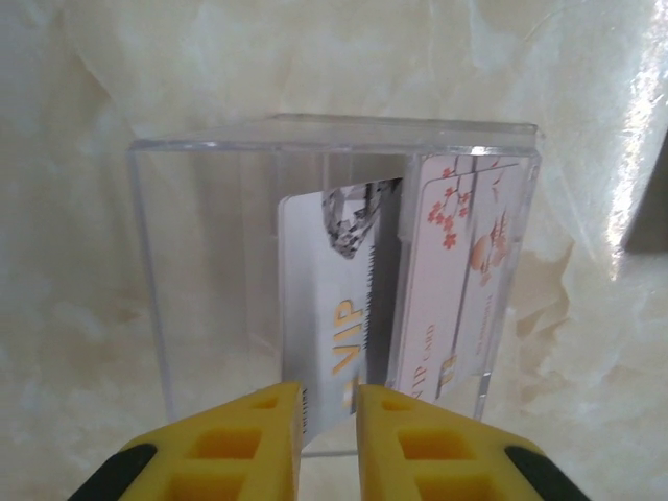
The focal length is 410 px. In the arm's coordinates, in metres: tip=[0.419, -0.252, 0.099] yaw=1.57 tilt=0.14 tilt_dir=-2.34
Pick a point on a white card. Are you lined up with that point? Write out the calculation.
White card: pixel (329, 313)
Spot straight below the gripper: (342, 323)
Error right in the picture ≈ -0.004 m
Error up in the picture ≈ 0.005 m
Picture right, in the arm's axes = (cos(yaw), sin(yaw)) = (cos(1.57), sin(1.57)) = (0.001, 1.000)
Picture up, in the arm's axes = (-sin(yaw), cos(yaw)) = (-1.000, 0.001)
Move = error right · picture right + error up · picture up = -0.004 · (0.001, 1.000) + 0.005 · (-1.000, 0.001) = (-0.005, -0.004) m
Target = tip + move = (0.419, -0.252) + (-0.005, -0.004) = (0.414, -0.256) m
Length of the move = √((-0.005)² + (-0.004)²) = 0.006 m
Lined up (within 0.02 m)? 0.006 < 0.02, so yes
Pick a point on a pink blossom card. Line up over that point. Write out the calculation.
Pink blossom card: pixel (459, 271)
Spot straight below the gripper: (342, 323)
Error right in the picture ≈ 0.037 m
Error up in the picture ≈ 0.013 m
Picture right, in the arm's axes = (cos(yaw), sin(yaw)) = (cos(1.57), sin(1.57)) = (0.001, 1.000)
Picture up, in the arm's axes = (-sin(yaw), cos(yaw)) = (-1.000, 0.001)
Move = error right · picture right + error up · picture up = 0.037 · (0.001, 1.000) + 0.013 · (-1.000, 0.001) = (-0.013, 0.037) m
Target = tip + move = (0.419, -0.252) + (-0.013, 0.037) = (0.406, -0.215) m
Length of the move = √((-0.013)² + 0.037²) = 0.039 m
Lined up already (within 0.02 m)? 0.039 ≥ 0.02, so no
